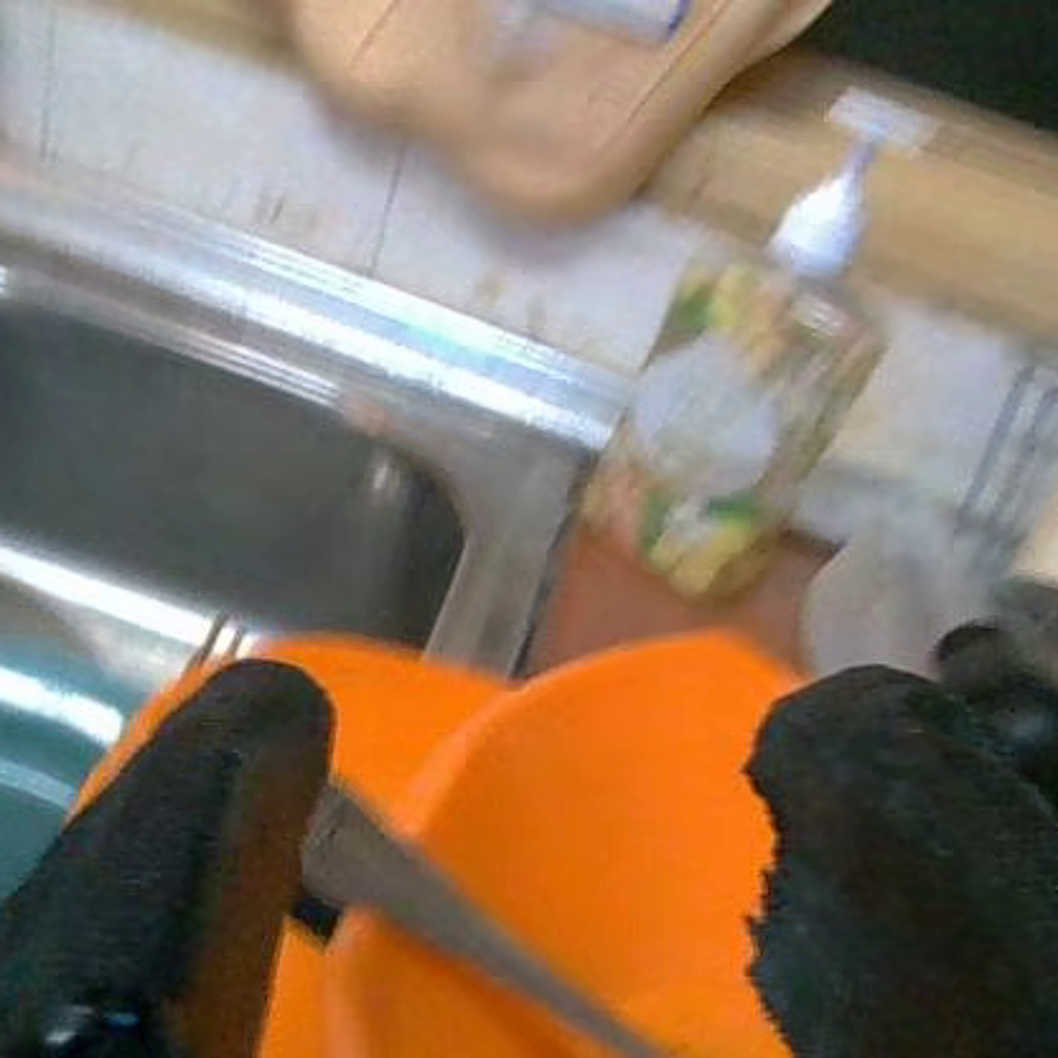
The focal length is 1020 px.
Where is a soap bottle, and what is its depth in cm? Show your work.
Position in the image: (766, 349)
Opposite edges: (679, 287), (861, 388)
Size in the image = sqrt((861 - 679)^2 + (388 - 287)^2) = 208 px
Real size: about 8.0 cm
Distance = focal length * real size / size in the image = 1020 * 8.0 / 208 = 39.2 cm
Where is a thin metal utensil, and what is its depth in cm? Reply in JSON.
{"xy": [372, 865], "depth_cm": 15.7}
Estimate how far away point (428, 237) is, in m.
0.524
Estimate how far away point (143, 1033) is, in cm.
5.7
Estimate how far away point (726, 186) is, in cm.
48.5
